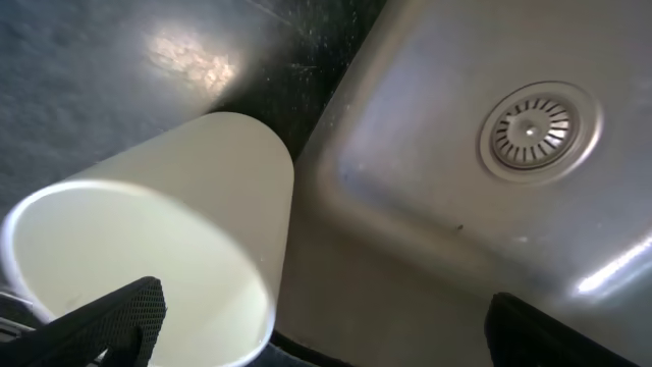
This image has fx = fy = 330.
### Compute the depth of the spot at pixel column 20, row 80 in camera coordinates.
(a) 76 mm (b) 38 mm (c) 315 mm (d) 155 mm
d

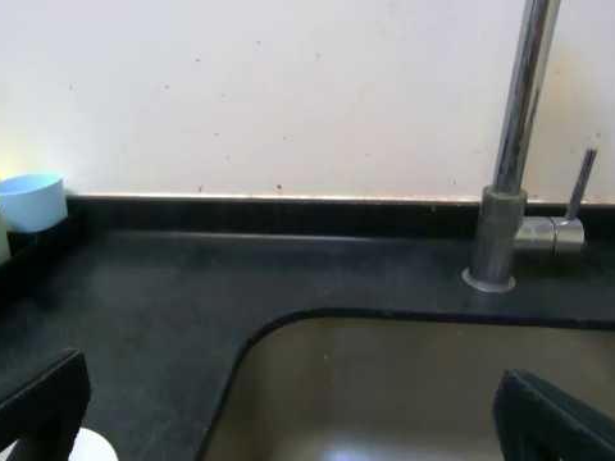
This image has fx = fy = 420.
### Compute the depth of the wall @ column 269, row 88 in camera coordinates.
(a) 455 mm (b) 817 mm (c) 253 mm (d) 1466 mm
a

